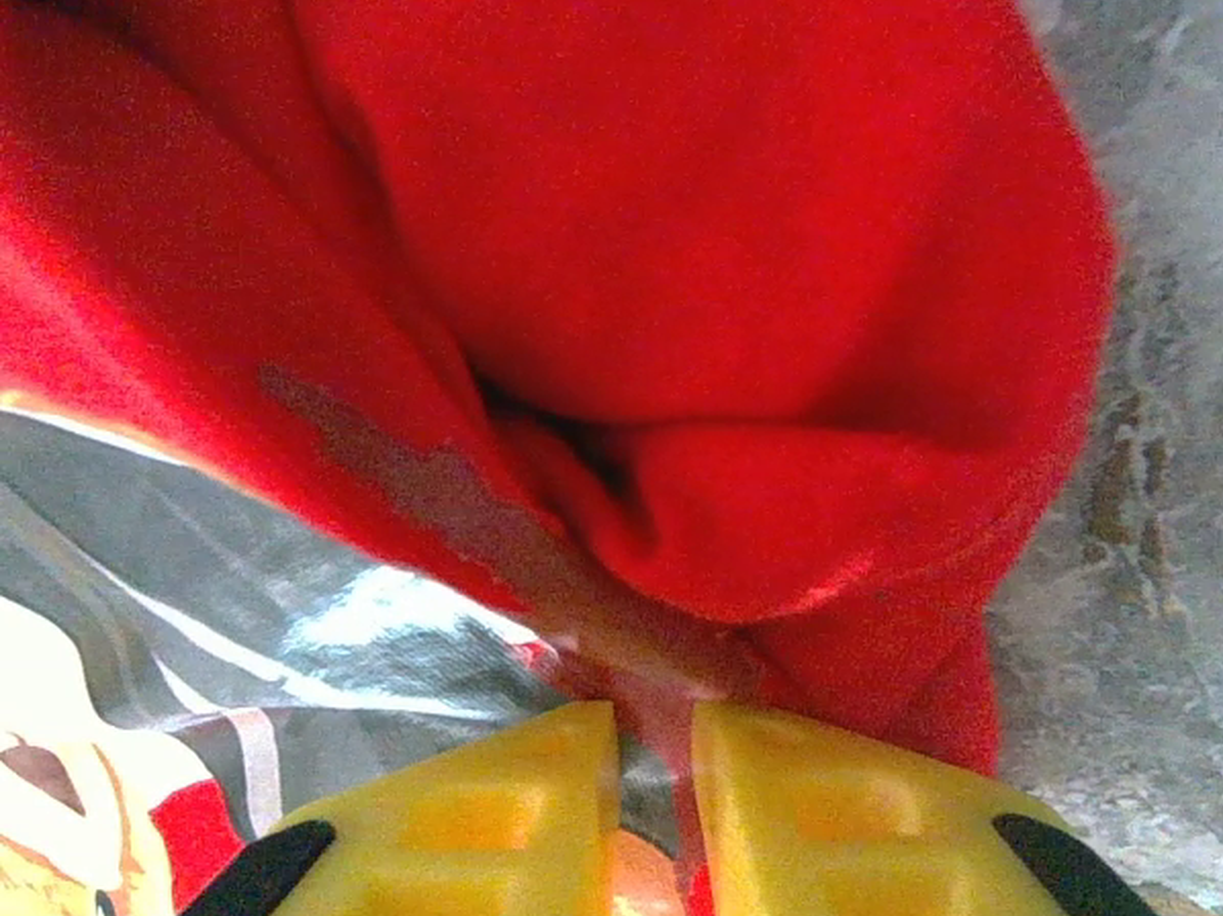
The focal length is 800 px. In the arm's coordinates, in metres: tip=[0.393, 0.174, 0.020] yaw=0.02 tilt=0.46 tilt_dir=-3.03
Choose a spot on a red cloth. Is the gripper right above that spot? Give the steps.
Red cloth: at (706, 238)
Where the gripper would land: (666, 734)
Gap right in the image ≈ 0.004 m
Gap up in the image ≈ 0.058 m
Image right, in the arm's axes = (cos(yaw), sin(yaw)) = (cos(0.02), sin(0.02)) = (1.000, 0.020)
Image up, in the arm's axes = (-sin(yaw), cos(yaw)) = (-0.020, 1.000)
Move = gap right × image right + gap up × image up = 0.004 × (1.000, 0.020) + 0.058 × (-0.020, 1.000) = (0.003, 0.058) m
Target = tip + move = (0.393, 0.174) + (0.003, 0.058) = (0.396, 0.232) m
Distance to move = √(0.003² + 0.058²) = 0.058 m
Lined up (within 0.02 m)? 0.058 ≥ 0.02, so no
